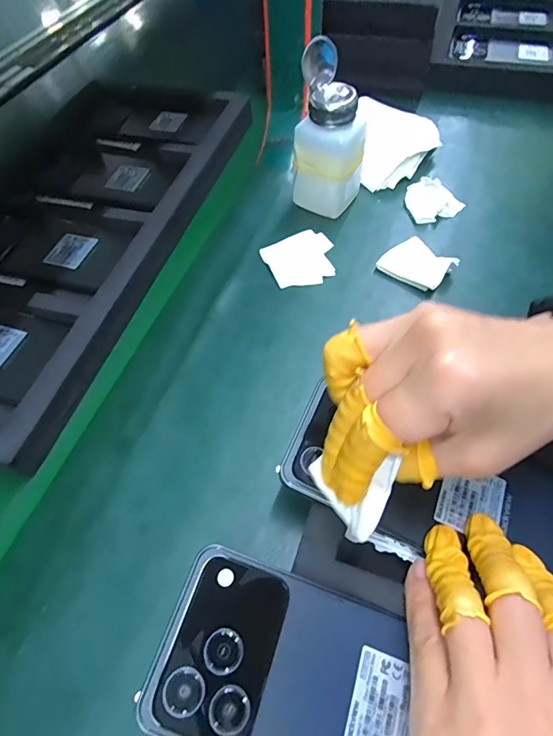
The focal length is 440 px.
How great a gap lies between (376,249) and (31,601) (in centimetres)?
37.3

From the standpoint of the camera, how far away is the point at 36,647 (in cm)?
24.1

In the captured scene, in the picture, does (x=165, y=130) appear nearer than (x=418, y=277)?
No

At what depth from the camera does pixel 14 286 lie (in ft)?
1.267

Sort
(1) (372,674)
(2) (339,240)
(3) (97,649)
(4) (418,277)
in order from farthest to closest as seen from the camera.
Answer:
(2) (339,240), (4) (418,277), (3) (97,649), (1) (372,674)

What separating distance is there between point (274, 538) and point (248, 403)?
9.7 cm

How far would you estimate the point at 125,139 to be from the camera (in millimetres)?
508

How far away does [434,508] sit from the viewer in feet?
0.794

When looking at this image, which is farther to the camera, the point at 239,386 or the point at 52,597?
the point at 239,386

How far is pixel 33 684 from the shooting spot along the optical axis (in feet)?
0.761

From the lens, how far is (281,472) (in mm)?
245

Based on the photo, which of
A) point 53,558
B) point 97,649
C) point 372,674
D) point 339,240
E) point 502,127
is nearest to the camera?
point 372,674

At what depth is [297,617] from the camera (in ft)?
0.680

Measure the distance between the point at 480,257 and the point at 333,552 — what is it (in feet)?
0.967

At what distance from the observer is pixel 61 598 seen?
25.6 centimetres

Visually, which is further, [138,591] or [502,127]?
[502,127]

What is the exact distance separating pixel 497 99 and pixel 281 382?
0.471m

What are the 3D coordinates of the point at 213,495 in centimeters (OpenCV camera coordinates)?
(-4.1, 8.3, 28.5)

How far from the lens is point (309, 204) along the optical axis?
42.3 centimetres

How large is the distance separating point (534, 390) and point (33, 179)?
512mm

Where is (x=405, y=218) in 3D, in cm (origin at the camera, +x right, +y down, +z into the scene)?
(12.4, -14.4, 42.3)

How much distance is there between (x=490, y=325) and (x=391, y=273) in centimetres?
19.9

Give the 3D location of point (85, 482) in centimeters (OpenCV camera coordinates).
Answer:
(-12.7, 7.6, 29.2)
